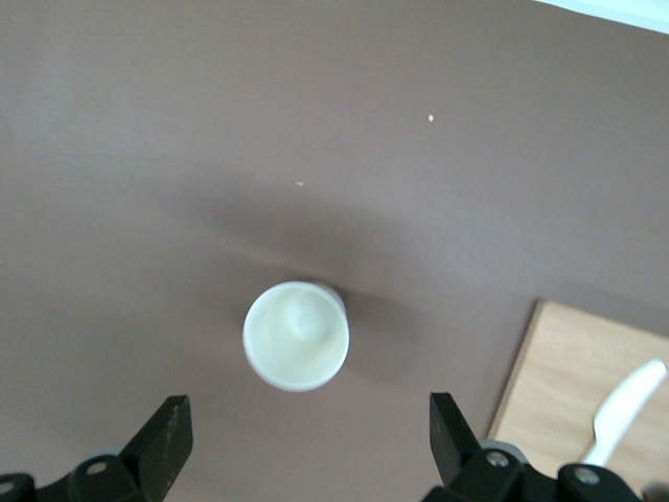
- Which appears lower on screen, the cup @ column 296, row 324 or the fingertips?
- The fingertips.
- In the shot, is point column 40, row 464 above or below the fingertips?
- Below.
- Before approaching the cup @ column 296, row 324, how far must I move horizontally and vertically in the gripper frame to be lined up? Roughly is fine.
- 2cm left and 3cm down.
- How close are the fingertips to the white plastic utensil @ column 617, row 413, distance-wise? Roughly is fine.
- 30cm.
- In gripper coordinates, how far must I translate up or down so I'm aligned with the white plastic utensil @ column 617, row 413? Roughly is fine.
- 9cm down.
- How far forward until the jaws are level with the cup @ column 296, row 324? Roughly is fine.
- 19cm.
